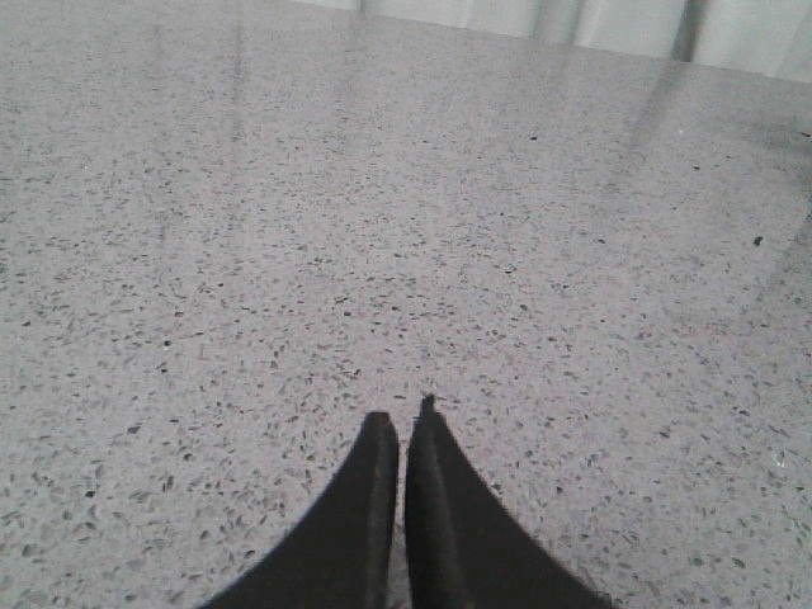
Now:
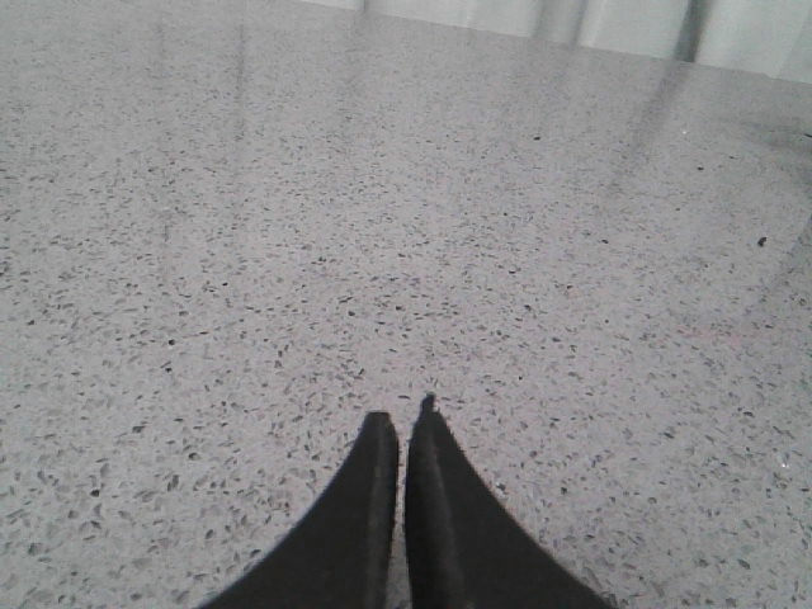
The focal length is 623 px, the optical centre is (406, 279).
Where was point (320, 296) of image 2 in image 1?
[316, 296]
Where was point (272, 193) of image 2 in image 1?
[268, 194]
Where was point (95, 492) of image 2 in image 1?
[90, 494]
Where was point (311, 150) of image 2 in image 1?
[307, 150]
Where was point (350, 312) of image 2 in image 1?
[346, 313]
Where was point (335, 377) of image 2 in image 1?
[331, 377]
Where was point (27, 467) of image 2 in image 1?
[22, 468]
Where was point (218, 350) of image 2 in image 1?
[214, 351]
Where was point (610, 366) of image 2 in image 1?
[606, 365]
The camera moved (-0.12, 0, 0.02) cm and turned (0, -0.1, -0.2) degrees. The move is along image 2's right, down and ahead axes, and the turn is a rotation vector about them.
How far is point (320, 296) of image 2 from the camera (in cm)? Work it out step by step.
Same point in image 1: (316, 296)
Lens distortion: small
Corrected for the turn = (316, 296) rotated by (0, 0.1, 0.2) degrees = (317, 296)
Disparity in x = 317 − 320 = -3 px, too small to triangulate
Estimated depth ≈ 21.8 cm
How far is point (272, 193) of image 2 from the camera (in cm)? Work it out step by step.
Same point in image 1: (268, 194)
Lens distortion: small
Corrected for the turn = (268, 194) rotated by (0, 0.1, 0.2) degrees = (269, 194)
Disparity in x = 269 − 272 = -3 px, too small to triangulate
Estimated depth ≈ 27.1 cm
